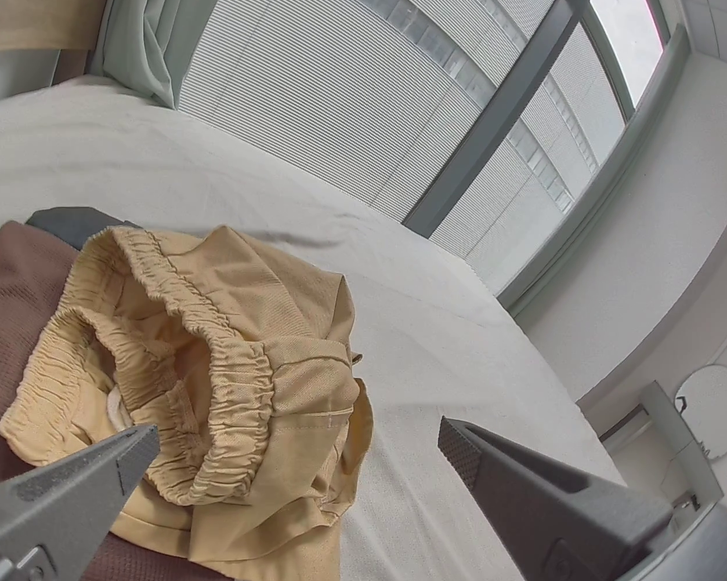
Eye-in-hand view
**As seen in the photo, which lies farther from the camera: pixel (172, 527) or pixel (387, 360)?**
Pixel (387, 360).

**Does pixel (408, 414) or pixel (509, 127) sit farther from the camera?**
Pixel (509, 127).

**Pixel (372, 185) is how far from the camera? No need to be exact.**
137 cm.

